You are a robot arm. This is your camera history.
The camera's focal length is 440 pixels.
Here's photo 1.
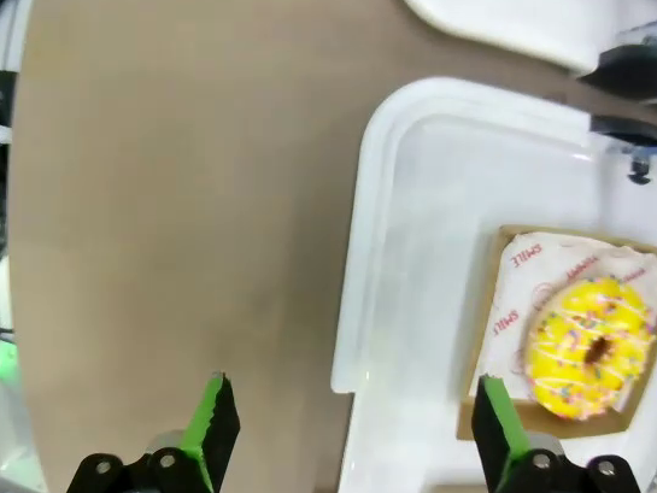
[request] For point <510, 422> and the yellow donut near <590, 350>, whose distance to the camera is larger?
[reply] the yellow donut near <590, 350>
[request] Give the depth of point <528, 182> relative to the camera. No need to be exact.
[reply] 24 cm
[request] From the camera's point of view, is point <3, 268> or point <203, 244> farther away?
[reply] point <3, 268>
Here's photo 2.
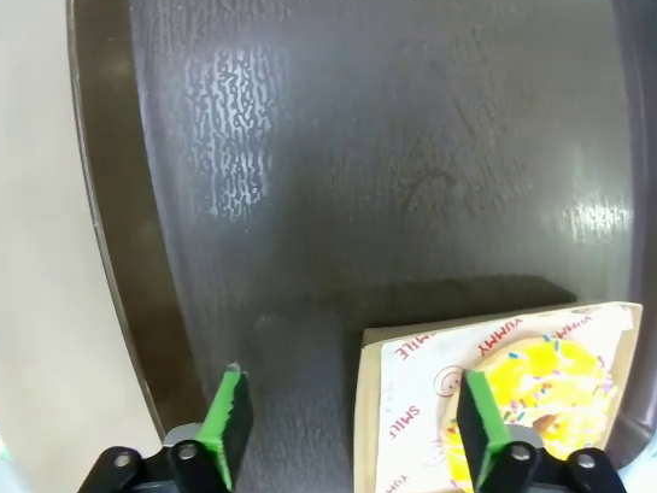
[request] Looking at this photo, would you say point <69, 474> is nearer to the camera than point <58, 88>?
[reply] nope
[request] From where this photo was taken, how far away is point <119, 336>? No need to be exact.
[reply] 38 cm
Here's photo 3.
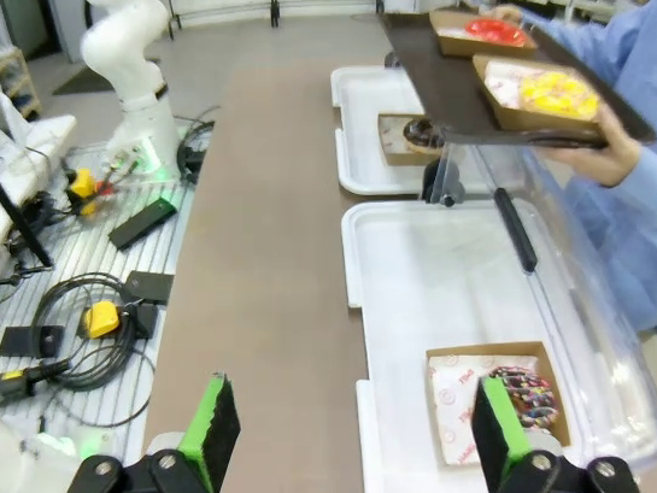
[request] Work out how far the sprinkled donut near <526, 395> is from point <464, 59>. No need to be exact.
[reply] 43 cm
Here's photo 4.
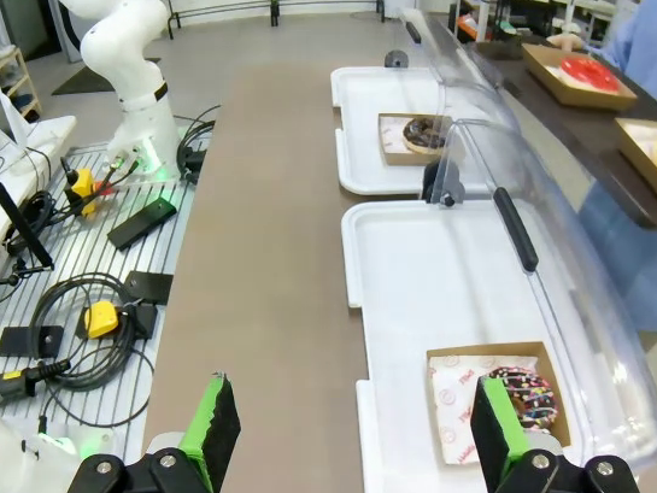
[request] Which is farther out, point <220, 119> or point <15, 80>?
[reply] point <15, 80>
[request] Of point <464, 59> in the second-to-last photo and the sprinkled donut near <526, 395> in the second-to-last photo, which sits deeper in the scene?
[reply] point <464, 59> in the second-to-last photo
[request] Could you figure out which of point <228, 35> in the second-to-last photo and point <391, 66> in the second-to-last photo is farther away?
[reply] point <228, 35> in the second-to-last photo
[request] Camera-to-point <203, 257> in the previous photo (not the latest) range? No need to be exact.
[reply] 61 cm
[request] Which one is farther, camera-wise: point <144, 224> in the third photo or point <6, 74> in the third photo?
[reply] point <6, 74> in the third photo
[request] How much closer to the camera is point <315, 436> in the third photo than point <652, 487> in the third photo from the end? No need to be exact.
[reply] 19 cm
